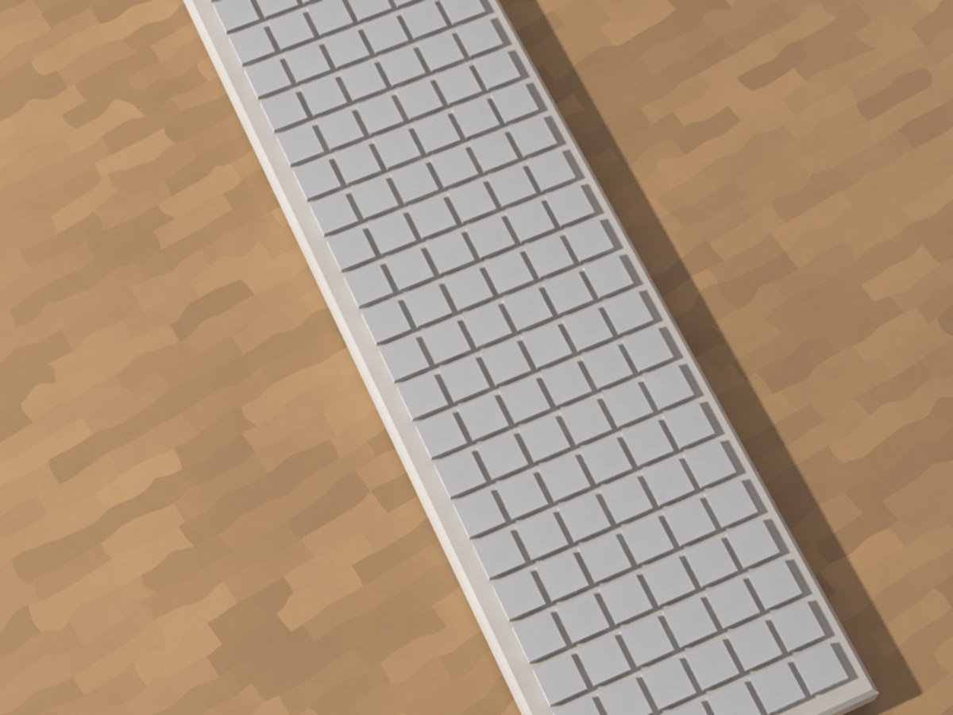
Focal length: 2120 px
dist the keyboard at pixel column 527, row 366 to pixel column 374, row 25 - 182 mm
depth reading for the keyboard at pixel column 527, row 366 - 887 mm
distance camera to pixel column 414, row 429 - 877 mm
pixel column 472, row 452 distance from viewpoint - 873 mm
pixel column 518, row 647 range from camera - 838 mm
